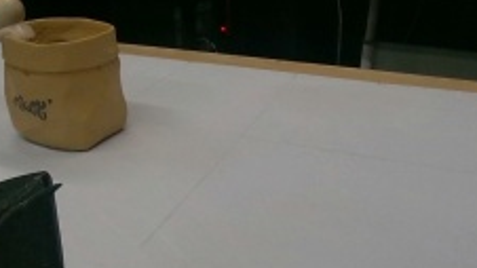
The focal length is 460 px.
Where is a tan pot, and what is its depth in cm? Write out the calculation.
Location: (62, 81)
Endpoints: (4, 87), (118, 81)
Apparent size = √((118 − 4)² + (87 − 81)²) = 114 px
Real size ≈ 7.7 cm
Distance = focal length × real size ÷ apparent size = 460 × 7.7 ÷ 114 = 31.1 cm
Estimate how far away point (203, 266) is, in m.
0.223
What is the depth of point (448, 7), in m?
1.655
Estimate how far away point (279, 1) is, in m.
1.702
